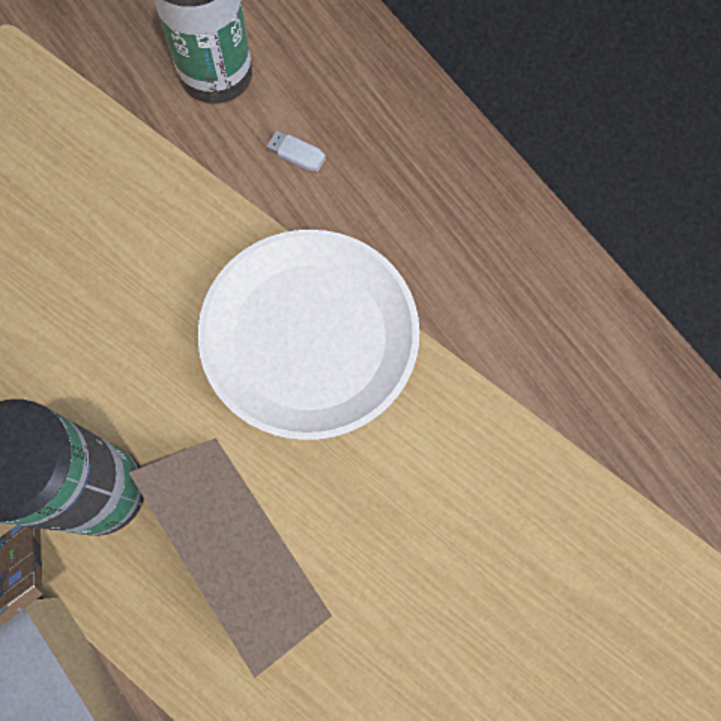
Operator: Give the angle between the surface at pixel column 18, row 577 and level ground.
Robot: 51°.
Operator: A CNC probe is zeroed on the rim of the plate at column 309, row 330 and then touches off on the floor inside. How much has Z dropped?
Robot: 12mm.
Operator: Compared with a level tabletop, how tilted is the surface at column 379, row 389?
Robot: 35°.
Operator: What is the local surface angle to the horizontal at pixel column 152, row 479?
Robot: 43°.
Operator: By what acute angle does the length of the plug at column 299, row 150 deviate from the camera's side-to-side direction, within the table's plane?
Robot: 27°.
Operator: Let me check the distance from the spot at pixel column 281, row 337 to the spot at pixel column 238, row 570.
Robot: 146mm.
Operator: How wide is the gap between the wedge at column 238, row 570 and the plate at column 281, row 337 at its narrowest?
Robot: 24mm.
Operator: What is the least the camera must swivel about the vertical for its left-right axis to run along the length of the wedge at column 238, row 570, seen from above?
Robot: 55°.
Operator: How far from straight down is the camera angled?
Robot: 16°.
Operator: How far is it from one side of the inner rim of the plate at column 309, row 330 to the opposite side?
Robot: 130mm.
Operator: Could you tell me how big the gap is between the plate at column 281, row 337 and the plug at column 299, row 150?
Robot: 53mm.
